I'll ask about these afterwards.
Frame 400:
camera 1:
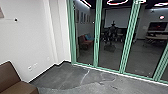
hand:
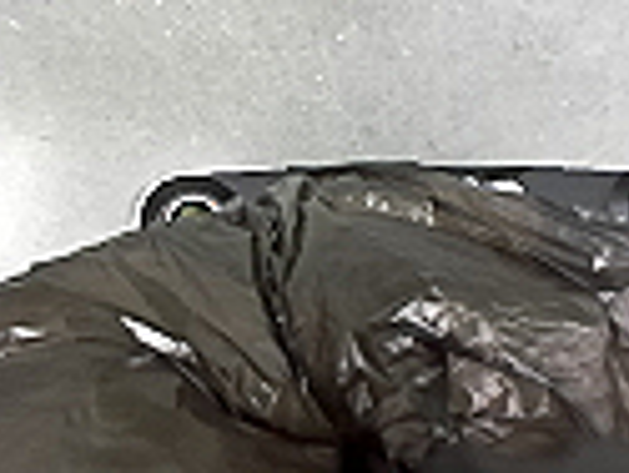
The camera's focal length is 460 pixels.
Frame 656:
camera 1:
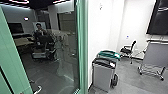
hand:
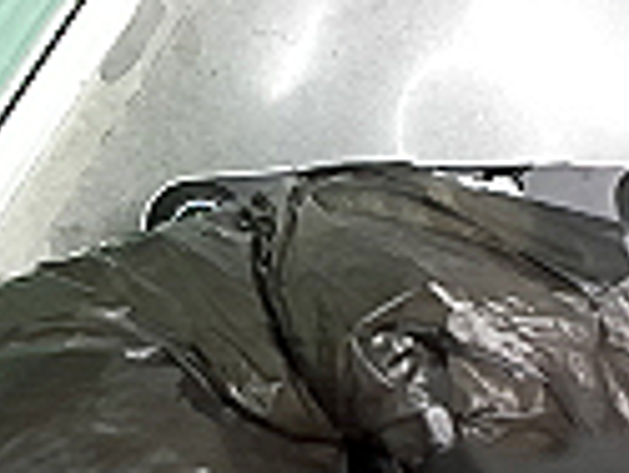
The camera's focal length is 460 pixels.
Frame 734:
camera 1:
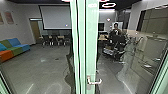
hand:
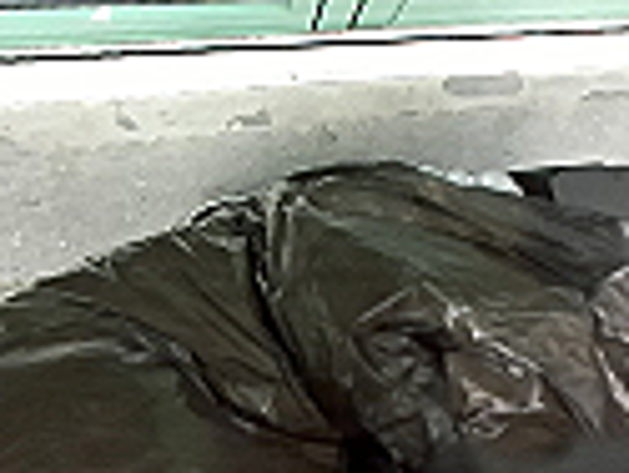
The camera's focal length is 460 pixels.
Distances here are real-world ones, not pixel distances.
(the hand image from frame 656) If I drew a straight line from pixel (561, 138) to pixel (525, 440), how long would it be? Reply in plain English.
Best guess: 94.3 centimetres.
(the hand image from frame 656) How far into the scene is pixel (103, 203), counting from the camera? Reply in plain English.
Roughly 68.8 centimetres from the viewpoint.
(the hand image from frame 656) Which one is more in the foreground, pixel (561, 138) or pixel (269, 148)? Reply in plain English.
Pixel (269, 148), by the look of it.
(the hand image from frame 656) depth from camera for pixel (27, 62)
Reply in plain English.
It's about 67.8 centimetres away.
